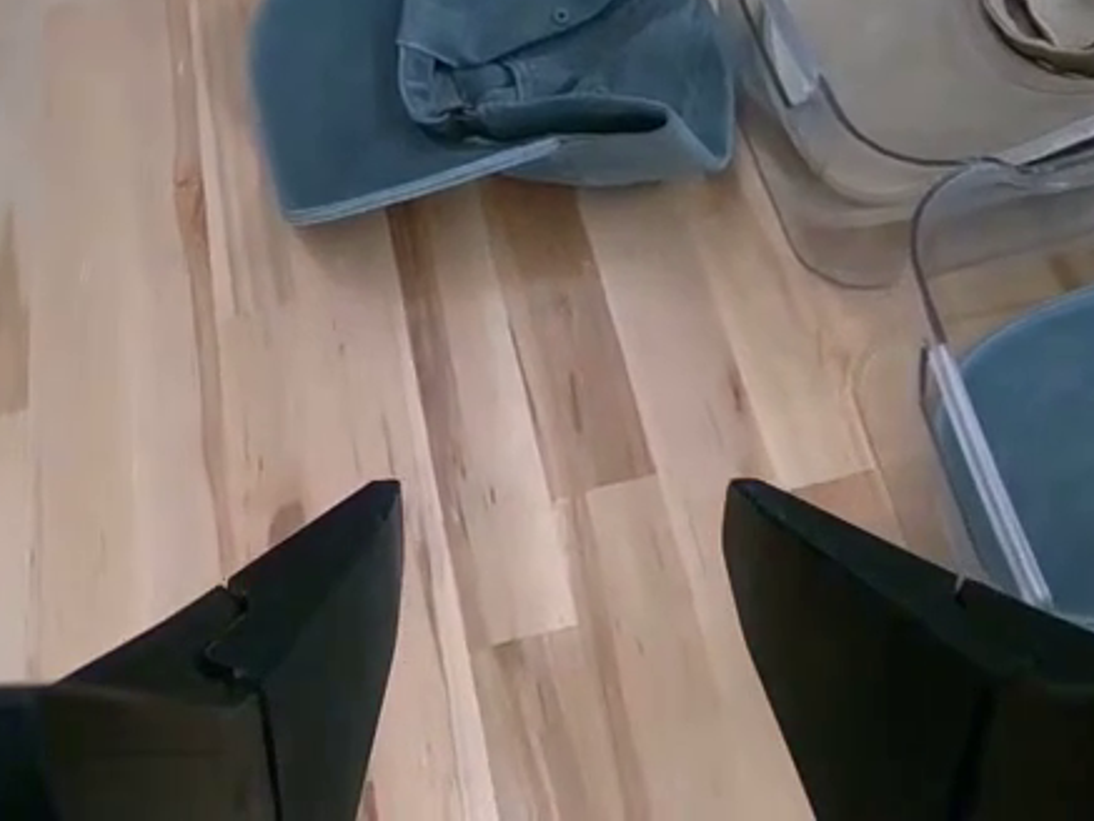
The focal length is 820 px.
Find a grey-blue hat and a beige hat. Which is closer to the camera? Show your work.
Grey-blue hat: pixel (481, 46), depth ≈ 39.6 cm
Beige hat: pixel (945, 96), depth ≈ 31.9 cm
Comparison: 31.9 < 39.6
Closer to the camera: beige hat
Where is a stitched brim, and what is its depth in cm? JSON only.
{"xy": [354, 161], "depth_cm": 38.2}
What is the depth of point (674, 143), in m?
0.31
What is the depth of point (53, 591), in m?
0.34
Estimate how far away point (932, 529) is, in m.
0.30
